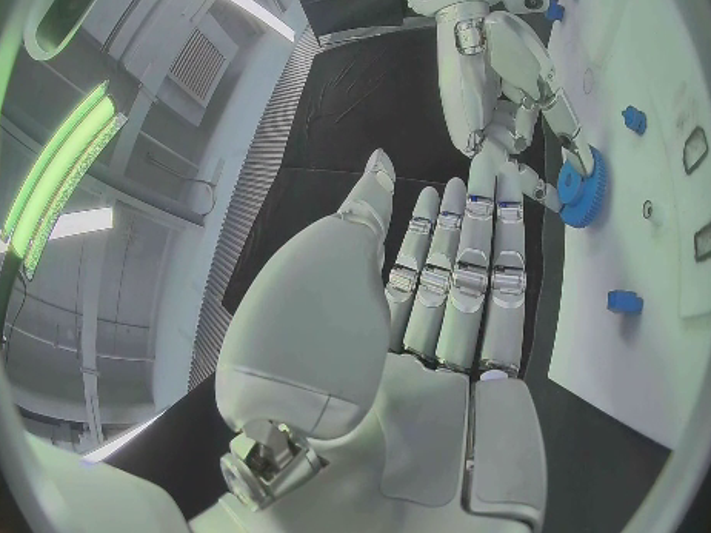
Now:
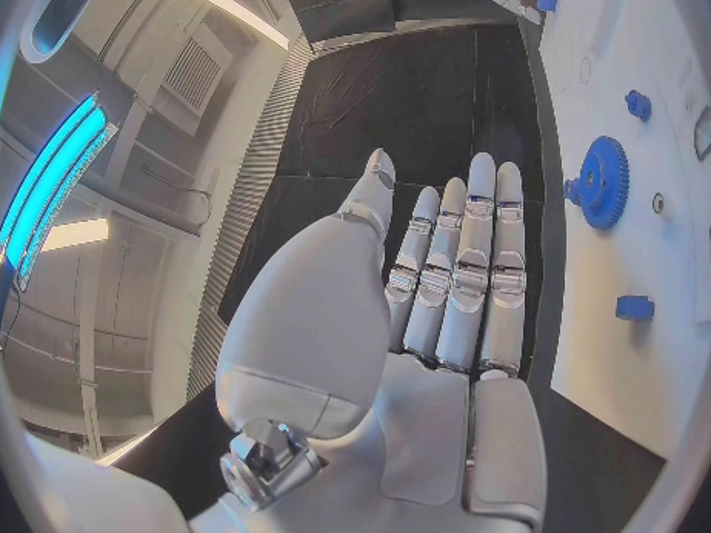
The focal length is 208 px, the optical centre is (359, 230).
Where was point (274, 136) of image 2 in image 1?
[280, 128]
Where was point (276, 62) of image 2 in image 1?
[282, 54]
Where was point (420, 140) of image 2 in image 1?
[426, 137]
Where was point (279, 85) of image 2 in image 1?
[285, 77]
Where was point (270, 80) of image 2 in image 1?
[275, 72]
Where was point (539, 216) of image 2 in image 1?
[540, 217]
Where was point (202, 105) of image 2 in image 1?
[207, 96]
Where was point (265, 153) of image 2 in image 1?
[270, 144]
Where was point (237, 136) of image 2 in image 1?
[242, 127]
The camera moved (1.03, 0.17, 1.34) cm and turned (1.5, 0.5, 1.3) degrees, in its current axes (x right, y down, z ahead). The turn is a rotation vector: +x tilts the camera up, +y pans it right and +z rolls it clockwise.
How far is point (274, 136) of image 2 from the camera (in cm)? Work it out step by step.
In image 1: (280, 128)
Lens distortion: too large to triangulate
Depth by eye ≈ 126.1 cm
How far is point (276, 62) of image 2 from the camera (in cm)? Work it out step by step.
In image 1: (282, 54)
Lens distortion: too large to triangulate
Depth by eye ≈ 157.8 cm
